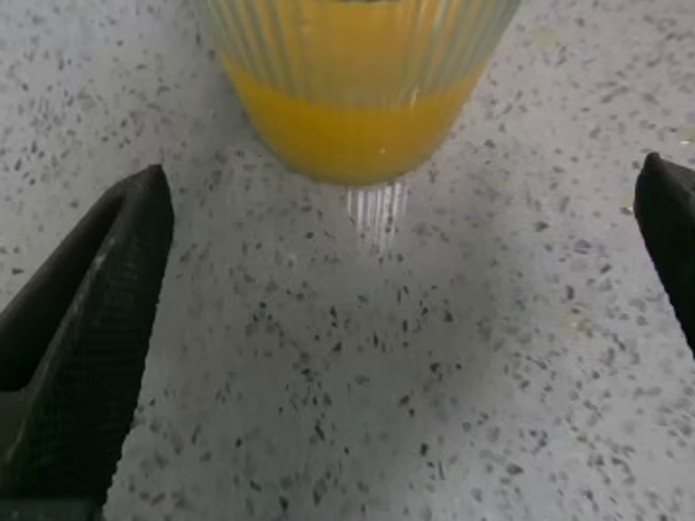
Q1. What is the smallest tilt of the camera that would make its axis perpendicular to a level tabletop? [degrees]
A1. 13

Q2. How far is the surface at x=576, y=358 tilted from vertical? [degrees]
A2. 90

